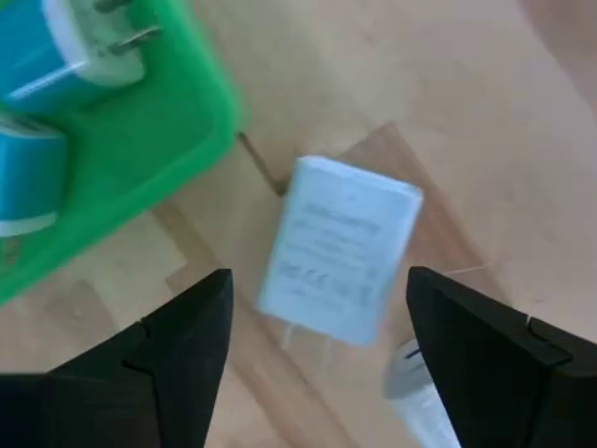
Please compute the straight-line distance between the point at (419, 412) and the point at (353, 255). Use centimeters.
4.7 cm
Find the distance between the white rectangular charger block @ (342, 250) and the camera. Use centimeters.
11.1 cm
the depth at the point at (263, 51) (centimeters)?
12.7 cm
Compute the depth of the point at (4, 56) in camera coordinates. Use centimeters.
11.2 cm
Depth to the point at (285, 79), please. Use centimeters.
12.7 cm
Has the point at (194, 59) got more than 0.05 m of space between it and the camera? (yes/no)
yes
